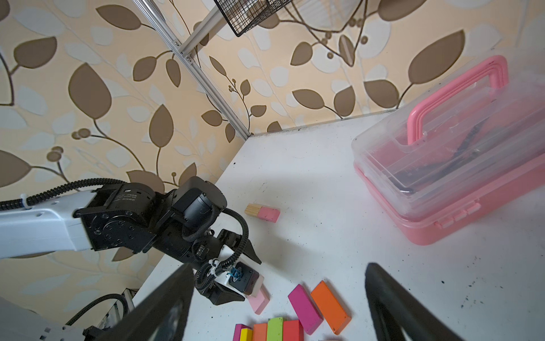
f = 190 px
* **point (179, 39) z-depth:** 756 millimeters
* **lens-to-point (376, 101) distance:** 534 millimeters
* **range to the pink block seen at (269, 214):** 497 millimeters
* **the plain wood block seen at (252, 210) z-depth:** 543 millimeters
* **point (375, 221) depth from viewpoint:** 347 millimeters
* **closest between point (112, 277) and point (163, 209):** point (163, 209)
